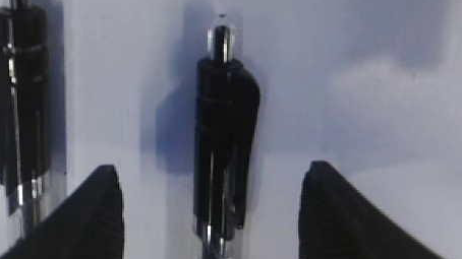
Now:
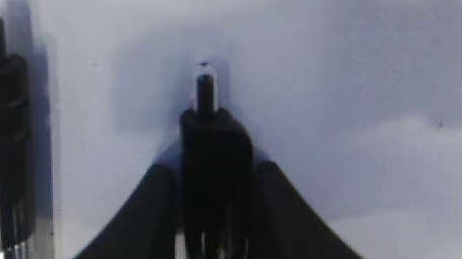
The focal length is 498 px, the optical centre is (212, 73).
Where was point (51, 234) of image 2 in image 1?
[64, 171]
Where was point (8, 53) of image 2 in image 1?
[30, 3]
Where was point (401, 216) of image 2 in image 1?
[382, 161]
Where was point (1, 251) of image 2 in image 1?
[20, 184]
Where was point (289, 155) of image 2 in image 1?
[280, 103]
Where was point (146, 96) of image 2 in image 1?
[151, 46]
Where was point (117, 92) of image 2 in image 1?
[126, 42]
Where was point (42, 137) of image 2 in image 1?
[58, 83]
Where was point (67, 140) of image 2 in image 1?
[80, 86]
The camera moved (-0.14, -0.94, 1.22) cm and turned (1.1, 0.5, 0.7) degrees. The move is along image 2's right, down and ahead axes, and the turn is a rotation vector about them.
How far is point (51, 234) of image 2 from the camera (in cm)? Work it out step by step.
In image 1: (64, 171)
Lens distortion: small
Corrected for the turn = (64, 171) rotated by (-1.1, -0.5, -0.7) degrees = (60, 183)
Parallax in y = 183 − 234 = -51 px
Pixels from centre = 183 − 73 = 110 px
Depth = (focal length × move down − pixels from centre × move ahead) / parallax = (498 × (-0.94) − 110 × 1.22) / (-51) = (-468.12 − 134.2) / (-51) = -602.32 / (-51) = 11.8 cm
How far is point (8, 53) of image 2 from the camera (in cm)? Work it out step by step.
In image 1: (30, 3)
Lens distortion: small
Corrected for the turn = (30, 3) rotated by (-1.1, -0.5, -0.7) degrees = (25, 15)
Parallax in y = 15 − 53 = -38 px
Pixels from centre = 15 − 73 = -58 px
Depth = (focal length × move down − pixels from centre × move ahead) / parallax = (498 × (-0.94) − (-58) × 1.22) / (-38) = (-468.12 − (-70.76)) / (-38) = -397.36 / (-38) = 10.5 cm
